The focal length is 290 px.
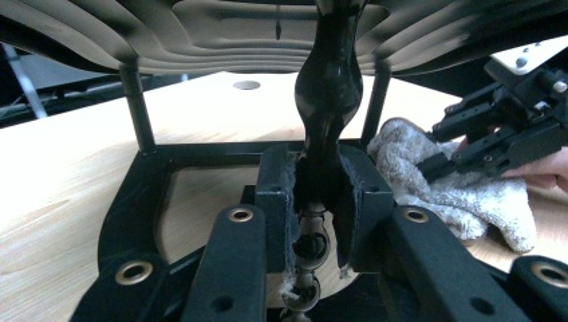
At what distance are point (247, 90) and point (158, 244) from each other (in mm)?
331

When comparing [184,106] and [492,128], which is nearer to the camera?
[492,128]

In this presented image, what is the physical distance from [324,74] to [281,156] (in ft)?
0.11

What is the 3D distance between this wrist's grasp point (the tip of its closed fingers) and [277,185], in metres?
0.04

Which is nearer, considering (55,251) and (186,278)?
(186,278)

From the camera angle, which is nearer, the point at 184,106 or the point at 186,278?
the point at 186,278

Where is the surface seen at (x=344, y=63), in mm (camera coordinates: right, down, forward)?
(15, -24, 72)

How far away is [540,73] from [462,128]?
0.07 m

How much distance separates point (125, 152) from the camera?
0.33 meters

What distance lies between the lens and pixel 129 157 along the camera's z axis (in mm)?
324

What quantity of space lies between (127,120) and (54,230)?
0.641 ft

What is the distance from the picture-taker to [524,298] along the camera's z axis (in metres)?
0.06

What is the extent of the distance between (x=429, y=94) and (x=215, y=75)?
1.305ft

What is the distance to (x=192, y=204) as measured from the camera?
26.9cm

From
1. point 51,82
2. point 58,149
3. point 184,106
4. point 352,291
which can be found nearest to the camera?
point 352,291

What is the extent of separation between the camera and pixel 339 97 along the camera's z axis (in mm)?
74

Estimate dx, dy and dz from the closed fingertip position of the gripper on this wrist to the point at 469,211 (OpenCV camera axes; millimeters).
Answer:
(143, 33, 124)

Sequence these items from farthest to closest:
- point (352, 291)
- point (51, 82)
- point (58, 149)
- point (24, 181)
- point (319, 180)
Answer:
point (51, 82)
point (58, 149)
point (24, 181)
point (352, 291)
point (319, 180)

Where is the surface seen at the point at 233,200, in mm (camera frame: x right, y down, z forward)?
(-48, 37, 275)

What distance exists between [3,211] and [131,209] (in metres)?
0.11

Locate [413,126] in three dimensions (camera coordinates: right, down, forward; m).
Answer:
(0.121, -0.033, 0.272)

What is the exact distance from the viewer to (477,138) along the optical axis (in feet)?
0.88

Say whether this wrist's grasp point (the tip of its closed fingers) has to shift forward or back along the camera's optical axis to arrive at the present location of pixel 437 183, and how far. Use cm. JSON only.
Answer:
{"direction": "forward", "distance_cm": 13.9}

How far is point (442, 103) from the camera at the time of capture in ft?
1.60

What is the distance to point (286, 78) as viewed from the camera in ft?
1.83

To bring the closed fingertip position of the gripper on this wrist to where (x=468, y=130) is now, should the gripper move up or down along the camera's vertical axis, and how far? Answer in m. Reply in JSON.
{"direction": "up", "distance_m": 0.036}

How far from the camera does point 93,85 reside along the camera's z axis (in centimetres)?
188.0
